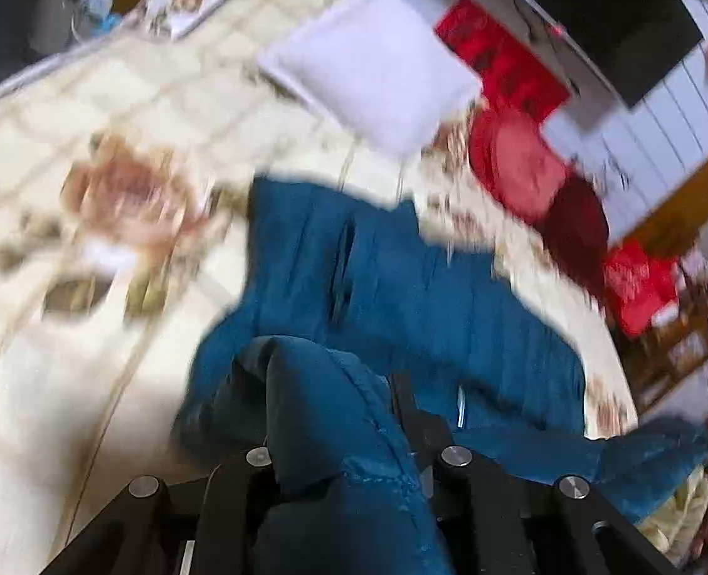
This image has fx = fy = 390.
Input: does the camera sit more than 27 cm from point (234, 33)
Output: Yes.
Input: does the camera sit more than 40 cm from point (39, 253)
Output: No.
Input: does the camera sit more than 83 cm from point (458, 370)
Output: No.
